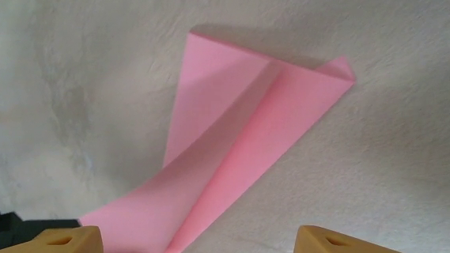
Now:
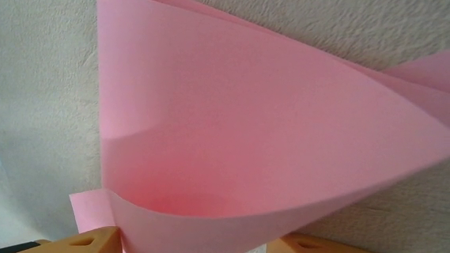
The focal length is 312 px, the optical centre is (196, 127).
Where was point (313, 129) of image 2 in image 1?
[246, 68]
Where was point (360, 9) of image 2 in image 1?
[255, 12]
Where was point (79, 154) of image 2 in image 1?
[142, 134]
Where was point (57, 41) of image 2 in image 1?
[137, 62]
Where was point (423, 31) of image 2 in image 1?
[277, 14]
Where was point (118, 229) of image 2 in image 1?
on the gripper
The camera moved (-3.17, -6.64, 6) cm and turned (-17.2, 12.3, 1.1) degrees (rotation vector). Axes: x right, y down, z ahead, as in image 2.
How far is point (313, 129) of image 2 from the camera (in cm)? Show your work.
Same point in image 1: (246, 68)
Lens distortion: small
Corrected for the turn = (246, 68) rotated by (17.2, -12.3, -1.1) degrees = (178, -38)
Shift in y = -38 - 129 = -167 px
Pixels from centre = -38 - 127 = -165 px
Depth = (focal length * move down - pixels from centre * move ahead) / shift = (312 * (-6.64) - (-165) * 6) / (-167) = (-2071.68 - (-990)) / (-167) = -1081.68 / (-167) = 6.5 cm
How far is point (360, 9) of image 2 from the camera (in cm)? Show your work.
Same point in image 1: (255, 12)
Lens distortion: small
Corrected for the turn = (255, 12) rotated by (17.2, -12.3, -1.1) degrees = (188, -109)
Shift in x = 188 - 360 = -172 px
Pixels from centre = 188 - 196 = -8 px
Depth = (focal length * move right - pixels from centre * move ahead) / shift = (312 * (-3.17) - (-8) * 6) / (-172) = (-989.04 - (-48)) / (-172) = -941.04 / (-172) = 5.5 cm
